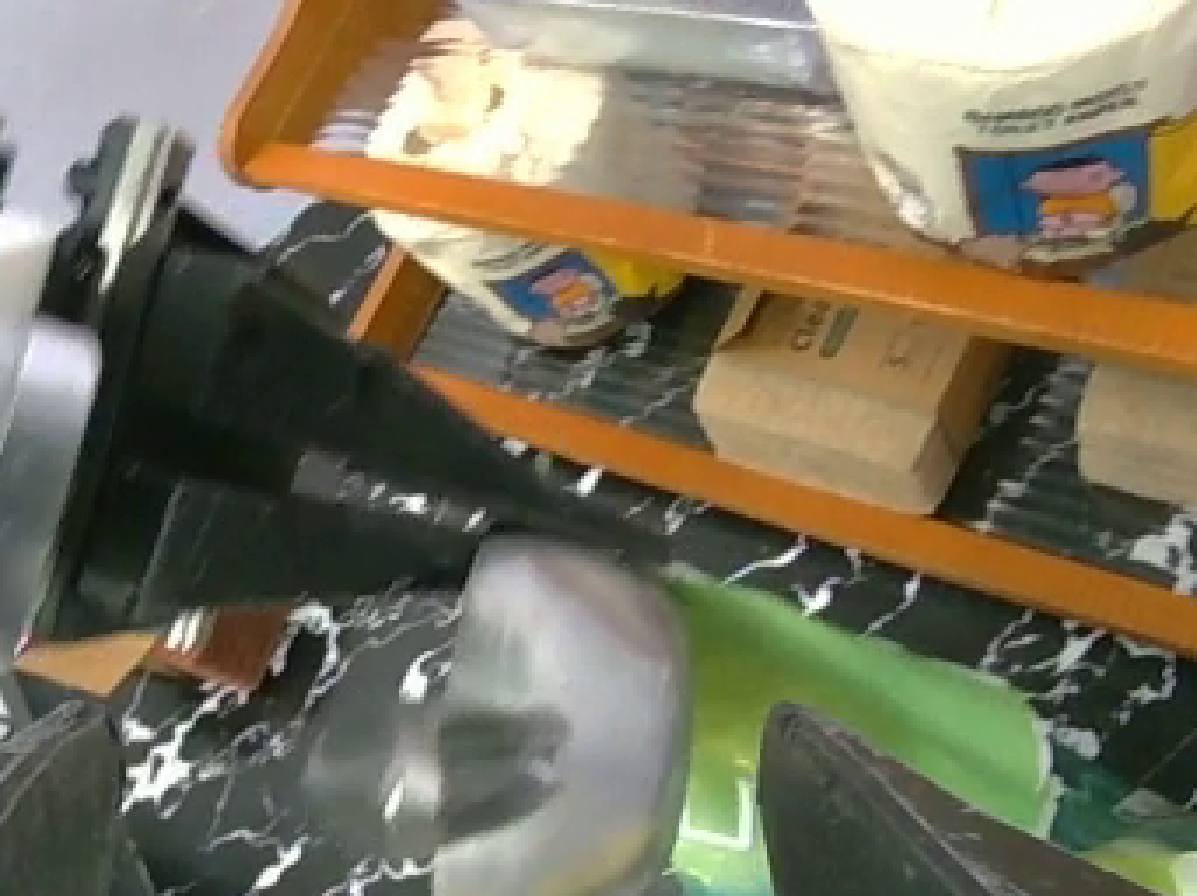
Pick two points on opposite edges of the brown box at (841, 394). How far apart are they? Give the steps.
Actual span: about 10.8 cm
Edges: (715, 355), (976, 436)
Span in the image = sqrt((976 - 715)^2 + (436 - 355)^2) = 273 px
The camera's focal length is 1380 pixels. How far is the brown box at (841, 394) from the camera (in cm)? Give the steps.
Depth = focal length * actual span / span in the image = 1380 * 10.8 / 273 = 54.6 cm
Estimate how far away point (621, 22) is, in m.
0.510
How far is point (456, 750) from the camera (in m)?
0.223
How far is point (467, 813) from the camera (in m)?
0.225
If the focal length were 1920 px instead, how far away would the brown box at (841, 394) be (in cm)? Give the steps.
Depth = focal length * actual span / span in the image = 1920 * 10.8 / 273 = 76.0 cm
